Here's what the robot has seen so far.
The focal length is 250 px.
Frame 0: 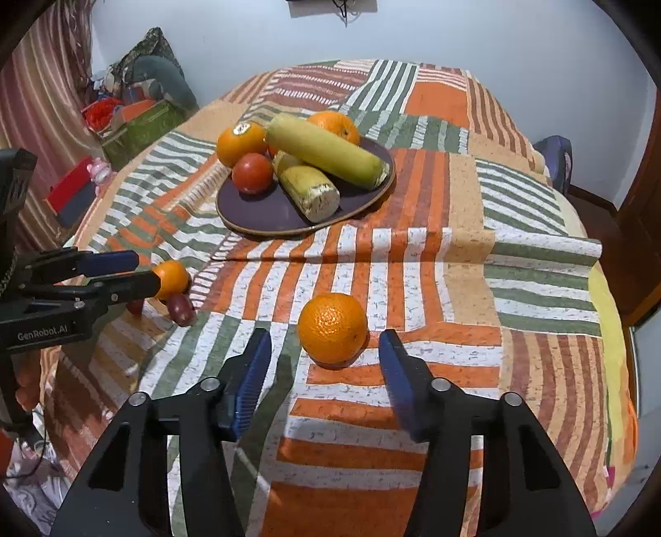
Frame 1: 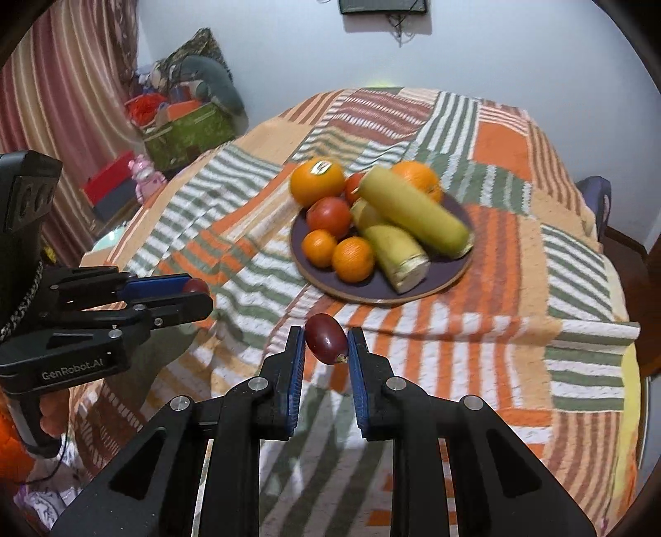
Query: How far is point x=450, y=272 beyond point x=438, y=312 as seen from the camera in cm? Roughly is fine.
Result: 3 centimetres
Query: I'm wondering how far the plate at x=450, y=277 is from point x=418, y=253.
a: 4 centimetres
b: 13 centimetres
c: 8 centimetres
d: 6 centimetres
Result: a
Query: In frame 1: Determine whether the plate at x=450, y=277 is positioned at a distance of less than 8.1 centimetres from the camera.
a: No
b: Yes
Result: a
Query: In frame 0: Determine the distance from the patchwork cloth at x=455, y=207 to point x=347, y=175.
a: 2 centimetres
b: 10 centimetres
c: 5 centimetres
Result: b
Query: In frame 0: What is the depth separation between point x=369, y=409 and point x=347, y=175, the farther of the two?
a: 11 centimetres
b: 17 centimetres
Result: a
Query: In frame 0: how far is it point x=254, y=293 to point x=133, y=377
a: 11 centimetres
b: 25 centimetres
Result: a
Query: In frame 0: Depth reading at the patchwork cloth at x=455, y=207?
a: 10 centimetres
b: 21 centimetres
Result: b
